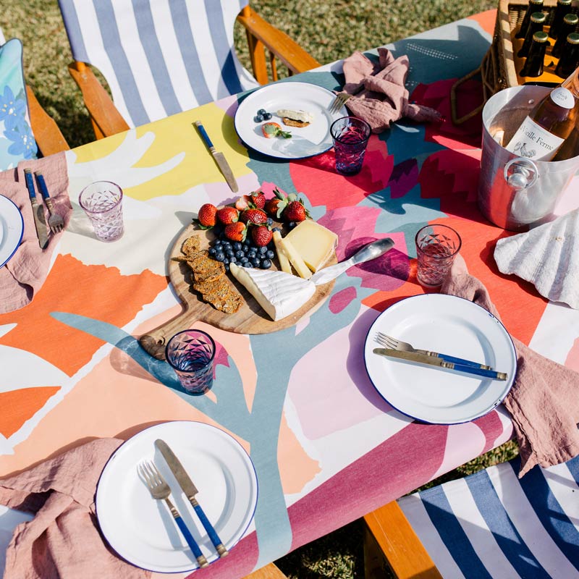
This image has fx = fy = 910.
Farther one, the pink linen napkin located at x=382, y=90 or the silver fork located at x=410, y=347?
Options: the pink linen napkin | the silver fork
the pink linen napkin
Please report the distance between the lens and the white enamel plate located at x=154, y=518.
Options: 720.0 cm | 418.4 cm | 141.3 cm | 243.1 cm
141.3 cm
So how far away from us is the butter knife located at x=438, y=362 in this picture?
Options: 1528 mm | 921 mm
1528 mm
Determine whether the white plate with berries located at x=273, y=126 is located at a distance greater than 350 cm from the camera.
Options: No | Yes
No
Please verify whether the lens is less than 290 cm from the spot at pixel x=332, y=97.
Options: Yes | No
Yes
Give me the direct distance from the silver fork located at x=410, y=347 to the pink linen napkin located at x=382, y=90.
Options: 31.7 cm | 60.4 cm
60.4 cm
